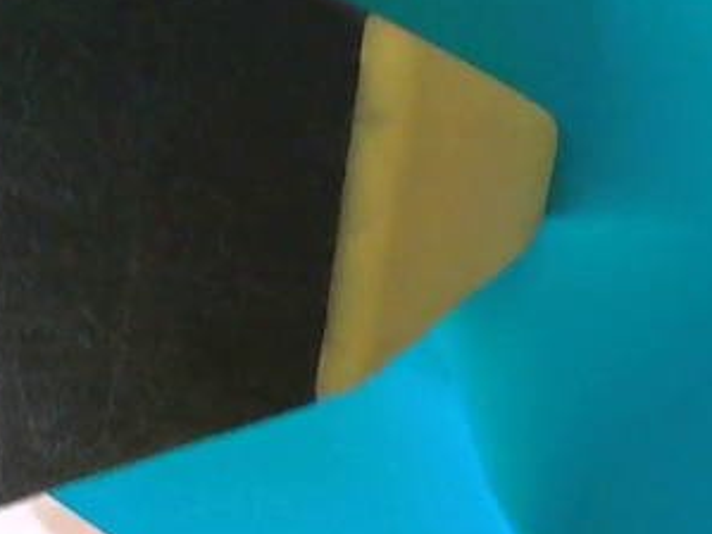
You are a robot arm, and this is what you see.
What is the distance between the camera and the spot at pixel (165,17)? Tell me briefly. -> Around 2.8 inches.
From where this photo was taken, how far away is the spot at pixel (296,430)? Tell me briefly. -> Close to 5.5 inches.
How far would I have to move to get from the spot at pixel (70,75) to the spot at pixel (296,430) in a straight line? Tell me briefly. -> ~3.2 inches
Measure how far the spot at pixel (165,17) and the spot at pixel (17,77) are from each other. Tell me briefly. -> Somewhere around 0.5 inches.
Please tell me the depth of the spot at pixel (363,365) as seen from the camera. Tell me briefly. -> 3.4 inches or so.
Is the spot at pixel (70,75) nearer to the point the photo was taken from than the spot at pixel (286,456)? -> Yes.
